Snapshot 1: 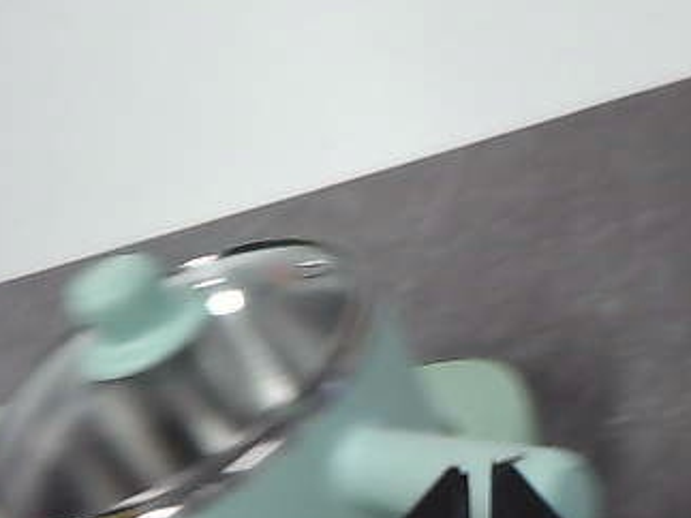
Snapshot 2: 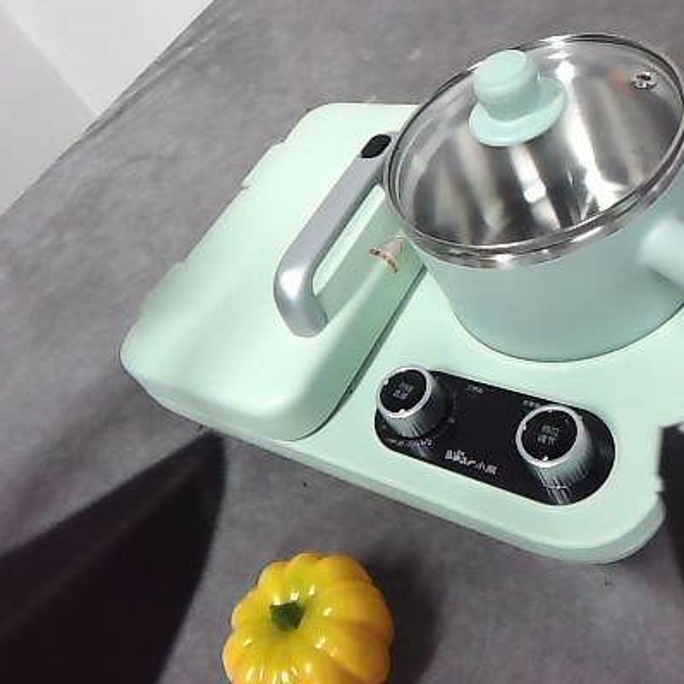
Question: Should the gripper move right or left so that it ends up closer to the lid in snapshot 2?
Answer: right

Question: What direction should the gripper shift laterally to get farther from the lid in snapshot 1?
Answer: right

